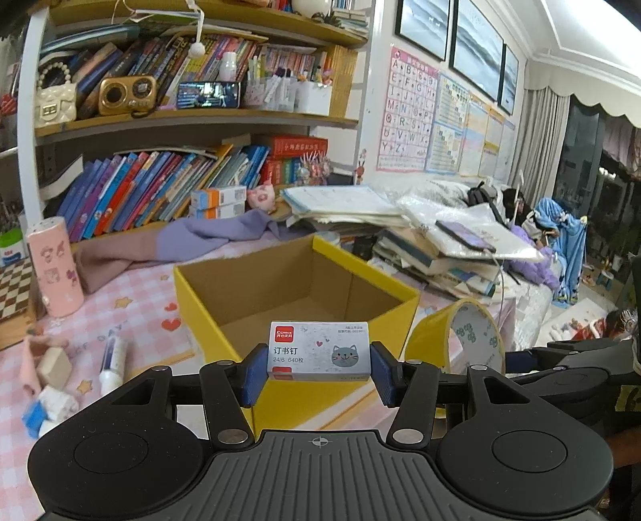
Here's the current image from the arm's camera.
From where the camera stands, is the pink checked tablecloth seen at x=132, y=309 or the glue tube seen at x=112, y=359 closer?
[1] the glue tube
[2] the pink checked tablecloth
[1]
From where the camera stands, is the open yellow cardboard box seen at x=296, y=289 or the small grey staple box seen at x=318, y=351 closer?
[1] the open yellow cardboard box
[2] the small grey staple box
[2]
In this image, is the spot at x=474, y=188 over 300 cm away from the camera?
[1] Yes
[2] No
[2]
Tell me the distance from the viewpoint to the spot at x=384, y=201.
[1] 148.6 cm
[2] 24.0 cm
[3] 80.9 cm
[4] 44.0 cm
[3]
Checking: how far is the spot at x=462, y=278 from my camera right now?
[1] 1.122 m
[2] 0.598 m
[2]
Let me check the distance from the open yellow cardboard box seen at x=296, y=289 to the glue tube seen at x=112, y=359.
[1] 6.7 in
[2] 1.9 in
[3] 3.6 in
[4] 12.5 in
[4]
